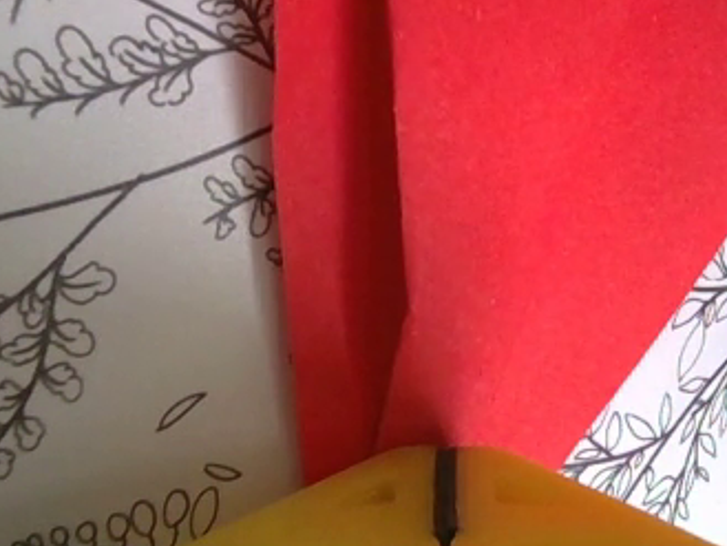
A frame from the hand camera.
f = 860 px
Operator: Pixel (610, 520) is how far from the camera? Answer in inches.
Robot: Roughly 2.9 in from the viewpoint.
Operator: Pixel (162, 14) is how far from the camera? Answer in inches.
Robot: Roughly 2.8 in from the viewpoint.
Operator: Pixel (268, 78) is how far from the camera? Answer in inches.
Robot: Roughly 3.1 in from the viewpoint.
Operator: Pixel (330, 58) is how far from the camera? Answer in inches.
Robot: Roughly 3.1 in from the viewpoint.
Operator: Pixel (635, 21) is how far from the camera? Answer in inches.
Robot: Roughly 3.9 in from the viewpoint.
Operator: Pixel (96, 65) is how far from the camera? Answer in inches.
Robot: Roughly 2.8 in from the viewpoint.
